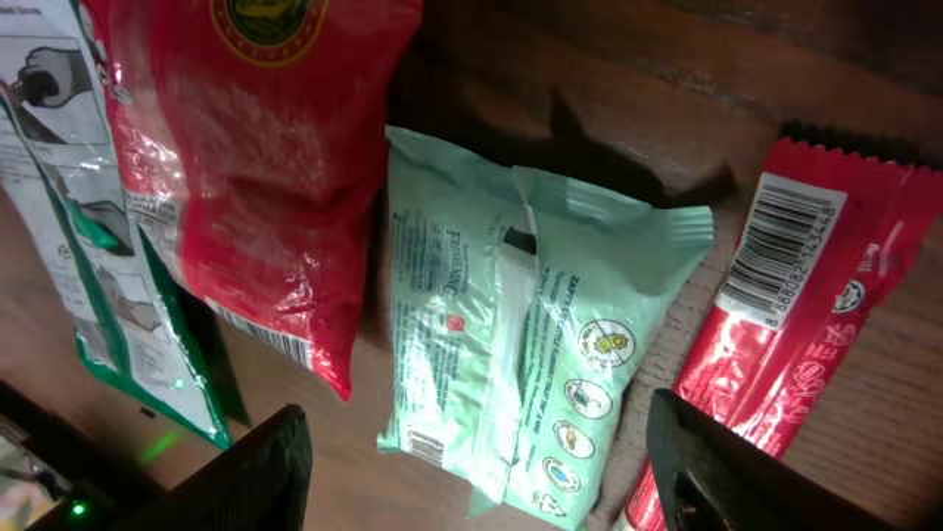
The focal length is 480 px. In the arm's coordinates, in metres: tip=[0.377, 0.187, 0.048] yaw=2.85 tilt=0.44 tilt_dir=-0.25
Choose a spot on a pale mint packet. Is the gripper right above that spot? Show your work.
Pale mint packet: pixel (541, 266)
Spot straight below the gripper: (529, 340)
Gap right in the picture: about 0.003 m
Gap up in the picture: about 0.023 m
Picture right, in the arm's axes = (cos(yaw), sin(yaw)) = (cos(2.85), sin(2.85)) = (-0.958, 0.287)
Picture up, in the arm's axes = (-sin(yaw), cos(yaw)) = (-0.287, -0.958)
Move = gap right * picture right + gap up * picture up = 0.003 * (-0.958, 0.287) + 0.023 * (-0.287, -0.958) = (-0.009, -0.021) m
Goal = tip + move = (0.377, 0.187) + (-0.009, -0.021) = (0.368, 0.166) m
Distance to move = sqrt((-0.009)^2 + (-0.021)^2) = 0.023 m
Lined up (within 0.02 m)? 0.023 >= 0.02, so no
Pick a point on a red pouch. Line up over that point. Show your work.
Red pouch: pixel (819, 263)
Spot straight below the gripper: (529, 340)
Gap right in the picture: about 0.058 m
Gap up in the picture: about 0.029 m
Picture right, in the arm's axes = (cos(yaw), sin(yaw)) = (cos(2.85), sin(2.85)) = (-0.958, 0.287)
Picture up, in the arm's axes = (-sin(yaw), cos(yaw)) = (-0.287, -0.958)
Move = gap right * picture right + gap up * picture up = 0.058 * (-0.958, 0.287) + 0.029 * (-0.287, -0.958) = (-0.064, -0.011) m
Goal = tip + move = (0.377, 0.187) + (-0.064, -0.011) = (0.313, 0.176) m
Distance to move = sqrt((-0.064)^2 + (-0.011)^2) = 0.065 m
Lined up already (within 0.02 m)? 0.065 >= 0.02, so no
